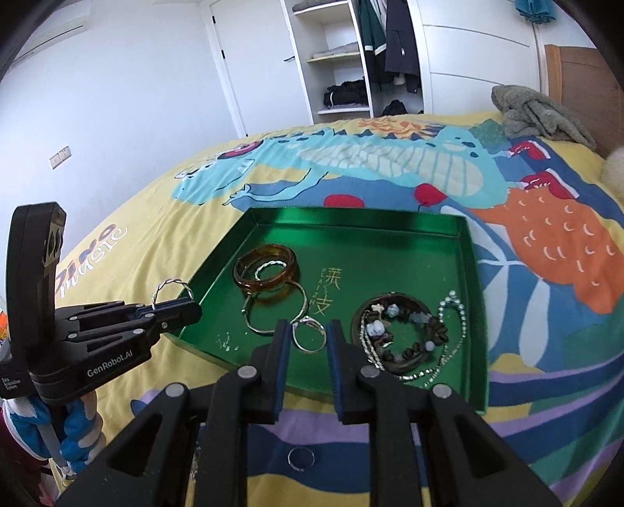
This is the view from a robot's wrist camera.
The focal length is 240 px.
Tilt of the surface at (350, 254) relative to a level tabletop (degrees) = 2°
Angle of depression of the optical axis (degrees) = 41°
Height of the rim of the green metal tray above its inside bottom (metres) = 0.023 m
